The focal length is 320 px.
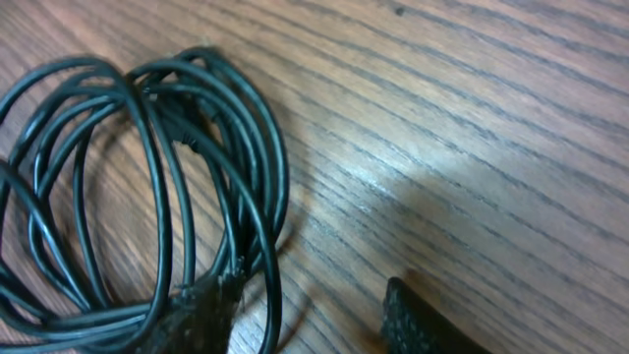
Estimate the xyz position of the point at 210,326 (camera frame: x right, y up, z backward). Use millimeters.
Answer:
(-23, -34, -72)

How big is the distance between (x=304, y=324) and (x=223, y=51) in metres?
0.12

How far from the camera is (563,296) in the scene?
97mm

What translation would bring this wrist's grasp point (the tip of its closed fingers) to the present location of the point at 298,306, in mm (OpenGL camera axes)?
(-5, -14, -25)

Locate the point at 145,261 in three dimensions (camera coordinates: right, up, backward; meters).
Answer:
(-0.074, -0.038, -0.141)

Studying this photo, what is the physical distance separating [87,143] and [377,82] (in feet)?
0.45

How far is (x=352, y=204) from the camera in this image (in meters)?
0.12

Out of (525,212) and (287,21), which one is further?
(287,21)

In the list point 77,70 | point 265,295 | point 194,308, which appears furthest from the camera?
point 77,70

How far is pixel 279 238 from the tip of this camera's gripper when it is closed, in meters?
0.03

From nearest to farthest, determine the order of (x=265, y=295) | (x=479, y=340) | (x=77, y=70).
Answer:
(x=479, y=340), (x=265, y=295), (x=77, y=70)

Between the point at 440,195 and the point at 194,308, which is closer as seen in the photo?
the point at 194,308

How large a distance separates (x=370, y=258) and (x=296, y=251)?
2.8cm

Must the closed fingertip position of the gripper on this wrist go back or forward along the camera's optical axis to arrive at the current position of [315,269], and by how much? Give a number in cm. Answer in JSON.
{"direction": "forward", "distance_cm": 2.5}

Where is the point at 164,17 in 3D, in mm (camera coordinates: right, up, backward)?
(-72, 77, -155)

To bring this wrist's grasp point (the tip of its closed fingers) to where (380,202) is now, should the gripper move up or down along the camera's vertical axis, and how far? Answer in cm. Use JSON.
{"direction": "up", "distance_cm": 2.5}

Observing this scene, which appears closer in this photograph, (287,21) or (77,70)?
(287,21)

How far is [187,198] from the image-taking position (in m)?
0.12

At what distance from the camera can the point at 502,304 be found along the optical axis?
4.00 inches

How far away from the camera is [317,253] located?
120 mm

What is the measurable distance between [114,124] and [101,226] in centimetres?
5.0

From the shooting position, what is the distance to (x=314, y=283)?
119 mm

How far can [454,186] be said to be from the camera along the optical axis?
11.0 cm

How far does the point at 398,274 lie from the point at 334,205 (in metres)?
0.03

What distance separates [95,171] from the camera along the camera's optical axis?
15.5 cm

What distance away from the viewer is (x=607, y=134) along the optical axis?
0.325 ft

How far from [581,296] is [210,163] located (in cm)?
13.3
